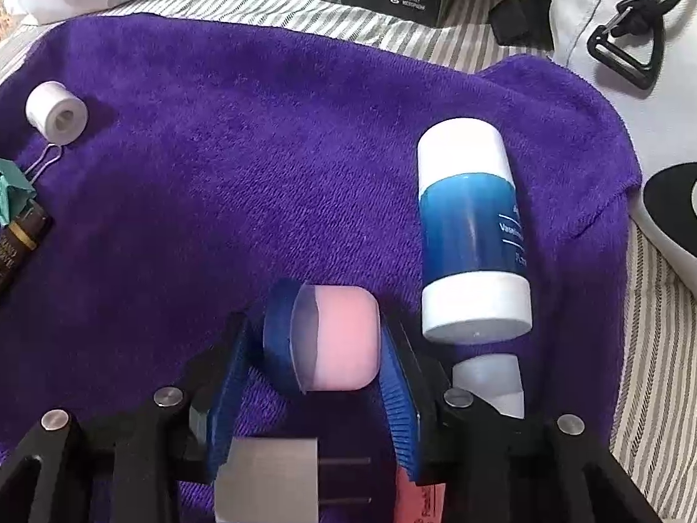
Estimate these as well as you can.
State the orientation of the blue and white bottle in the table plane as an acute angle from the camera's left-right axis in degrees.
87
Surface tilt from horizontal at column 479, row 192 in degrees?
1
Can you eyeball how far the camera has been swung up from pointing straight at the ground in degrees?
23
